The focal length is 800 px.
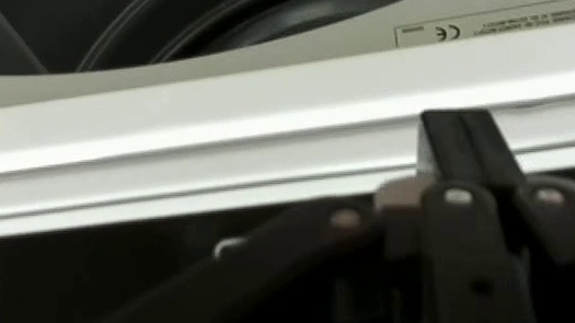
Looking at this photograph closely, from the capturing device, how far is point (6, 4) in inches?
31.84

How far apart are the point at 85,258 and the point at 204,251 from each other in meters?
0.04

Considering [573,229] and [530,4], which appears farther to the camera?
[530,4]

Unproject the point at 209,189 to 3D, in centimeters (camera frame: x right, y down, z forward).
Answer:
(-2.3, 0.8, 24.2)

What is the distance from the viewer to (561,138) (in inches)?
8.86

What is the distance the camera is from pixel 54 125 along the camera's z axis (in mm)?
265

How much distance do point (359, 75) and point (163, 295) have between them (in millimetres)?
155

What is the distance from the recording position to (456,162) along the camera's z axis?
143 millimetres

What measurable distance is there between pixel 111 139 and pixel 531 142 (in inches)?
5.05

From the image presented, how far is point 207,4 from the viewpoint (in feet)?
3.50

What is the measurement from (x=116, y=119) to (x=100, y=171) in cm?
1.8

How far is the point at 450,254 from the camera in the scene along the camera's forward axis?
0.353ft

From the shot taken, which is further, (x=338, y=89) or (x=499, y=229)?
(x=338, y=89)

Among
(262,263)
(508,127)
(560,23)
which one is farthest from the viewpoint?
(560,23)

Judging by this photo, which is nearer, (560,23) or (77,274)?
(77,274)

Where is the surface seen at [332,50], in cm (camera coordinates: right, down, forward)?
(1.6, -3.9, 27.9)

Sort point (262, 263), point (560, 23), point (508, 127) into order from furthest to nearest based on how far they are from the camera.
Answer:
1. point (560, 23)
2. point (508, 127)
3. point (262, 263)

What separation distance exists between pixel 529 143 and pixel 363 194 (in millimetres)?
49

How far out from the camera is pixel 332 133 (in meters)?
0.24

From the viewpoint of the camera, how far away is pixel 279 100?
250mm

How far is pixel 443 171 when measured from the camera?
141 millimetres

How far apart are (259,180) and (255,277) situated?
0.13m

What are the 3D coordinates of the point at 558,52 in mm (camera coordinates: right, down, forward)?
(81, -33, 237)
